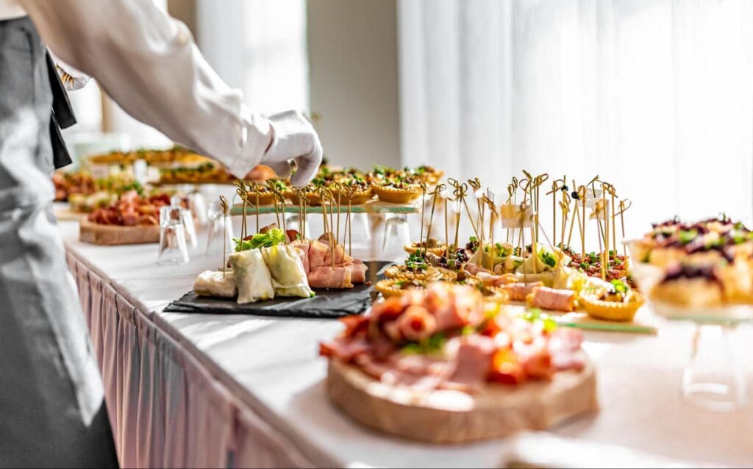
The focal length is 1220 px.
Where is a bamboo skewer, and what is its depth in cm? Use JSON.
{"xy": [224, 232], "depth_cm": 177.5}
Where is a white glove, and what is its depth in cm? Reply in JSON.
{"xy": [293, 148], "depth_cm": 148.0}
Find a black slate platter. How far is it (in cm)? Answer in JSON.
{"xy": [291, 306], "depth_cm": 153.5}
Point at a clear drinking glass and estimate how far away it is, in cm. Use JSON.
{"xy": [714, 370], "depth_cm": 127.1}
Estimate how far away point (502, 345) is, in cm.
116.8
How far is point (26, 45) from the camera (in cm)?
133.4
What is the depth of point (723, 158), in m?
2.123
